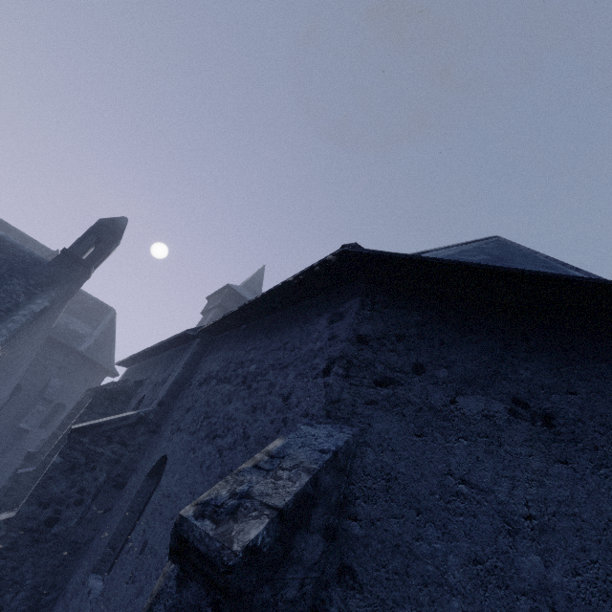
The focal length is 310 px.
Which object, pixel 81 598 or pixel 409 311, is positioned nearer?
pixel 409 311

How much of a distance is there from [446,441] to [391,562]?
1.16 metres

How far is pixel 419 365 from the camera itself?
355cm

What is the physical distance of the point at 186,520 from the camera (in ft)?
7.13

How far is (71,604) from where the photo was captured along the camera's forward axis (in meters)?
5.29

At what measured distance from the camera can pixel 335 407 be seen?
3432 millimetres

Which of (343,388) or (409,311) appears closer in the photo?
(343,388)

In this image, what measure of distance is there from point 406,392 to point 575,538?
168 cm

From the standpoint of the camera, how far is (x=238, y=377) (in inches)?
229

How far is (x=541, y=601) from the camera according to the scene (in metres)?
2.31

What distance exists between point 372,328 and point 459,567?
2380 mm

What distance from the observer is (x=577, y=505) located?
2594 mm

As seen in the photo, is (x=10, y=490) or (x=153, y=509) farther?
(x=10, y=490)

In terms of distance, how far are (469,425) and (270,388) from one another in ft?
8.78

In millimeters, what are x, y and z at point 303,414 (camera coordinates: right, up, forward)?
(-28, -1293, 3645)

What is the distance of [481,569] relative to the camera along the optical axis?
246cm

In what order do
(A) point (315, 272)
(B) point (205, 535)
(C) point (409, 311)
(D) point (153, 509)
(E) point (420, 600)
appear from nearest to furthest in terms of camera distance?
(B) point (205, 535), (E) point (420, 600), (C) point (409, 311), (A) point (315, 272), (D) point (153, 509)

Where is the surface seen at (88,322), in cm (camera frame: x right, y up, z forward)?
(-1657, -127, 2331)

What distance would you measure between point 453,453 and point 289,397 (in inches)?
79.4

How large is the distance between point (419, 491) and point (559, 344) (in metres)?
2.27

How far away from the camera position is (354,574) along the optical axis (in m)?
2.58

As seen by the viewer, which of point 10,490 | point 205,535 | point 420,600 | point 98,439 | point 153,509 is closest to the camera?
point 205,535

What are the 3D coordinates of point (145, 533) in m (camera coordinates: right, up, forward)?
(-2.53, -3.58, 4.82)
